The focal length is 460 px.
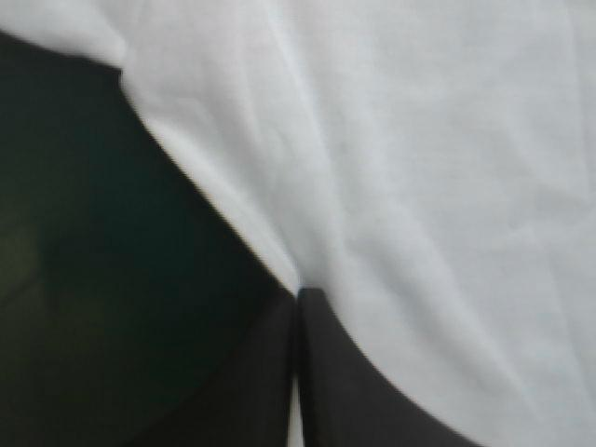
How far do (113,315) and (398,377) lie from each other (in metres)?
0.090

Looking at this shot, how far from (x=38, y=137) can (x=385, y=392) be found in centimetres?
10.3

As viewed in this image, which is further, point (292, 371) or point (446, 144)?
point (446, 144)

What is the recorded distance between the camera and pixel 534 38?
0.139 m

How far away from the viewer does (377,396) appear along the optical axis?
0.071m

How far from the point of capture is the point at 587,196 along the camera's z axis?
152 mm

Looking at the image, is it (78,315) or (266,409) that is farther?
(78,315)

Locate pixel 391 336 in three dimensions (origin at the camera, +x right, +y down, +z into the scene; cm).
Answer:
(3.1, 4.3, 14.5)

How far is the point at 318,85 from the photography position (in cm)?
12.8

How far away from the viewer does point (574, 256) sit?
15.6 centimetres

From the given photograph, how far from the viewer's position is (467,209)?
5.74 inches

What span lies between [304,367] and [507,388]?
0.323 feet

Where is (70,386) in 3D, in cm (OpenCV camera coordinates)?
(-6.4, 5.3, 13.3)

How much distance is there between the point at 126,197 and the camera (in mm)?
125

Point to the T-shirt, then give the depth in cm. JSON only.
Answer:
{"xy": [400, 158], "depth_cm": 13.8}

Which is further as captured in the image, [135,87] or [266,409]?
[135,87]

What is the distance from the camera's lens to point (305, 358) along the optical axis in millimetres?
92

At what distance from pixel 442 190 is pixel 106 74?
0.101 m
